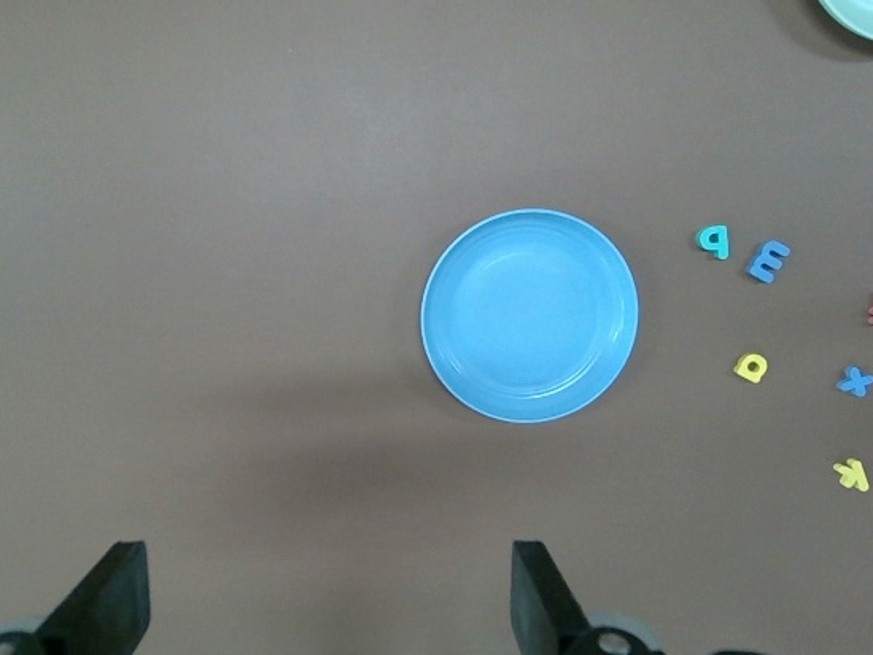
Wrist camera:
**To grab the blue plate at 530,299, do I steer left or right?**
right

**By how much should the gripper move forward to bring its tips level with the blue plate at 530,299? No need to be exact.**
0.42 m

